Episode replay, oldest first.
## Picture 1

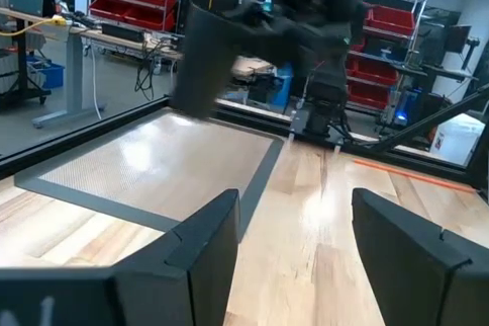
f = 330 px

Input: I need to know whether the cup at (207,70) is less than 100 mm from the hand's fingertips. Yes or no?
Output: No.
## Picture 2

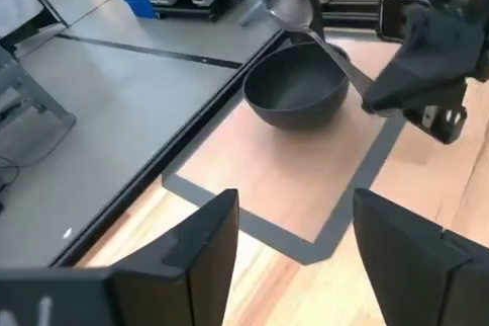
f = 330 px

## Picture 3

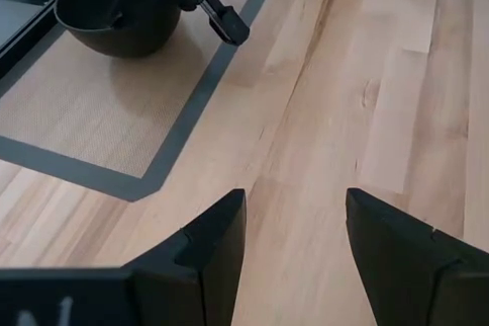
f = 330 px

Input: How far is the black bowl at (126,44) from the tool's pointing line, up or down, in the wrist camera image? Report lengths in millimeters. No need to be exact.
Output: I'd say 41 mm up.
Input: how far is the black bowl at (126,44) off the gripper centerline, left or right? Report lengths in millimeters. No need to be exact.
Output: Around 169 mm left.
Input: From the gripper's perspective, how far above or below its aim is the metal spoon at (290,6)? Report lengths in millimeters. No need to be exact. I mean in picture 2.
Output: Should be 75 mm up.
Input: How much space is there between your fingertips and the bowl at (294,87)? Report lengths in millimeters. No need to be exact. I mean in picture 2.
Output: Close to 418 mm.
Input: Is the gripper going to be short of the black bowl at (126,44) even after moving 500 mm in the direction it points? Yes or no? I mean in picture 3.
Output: No.
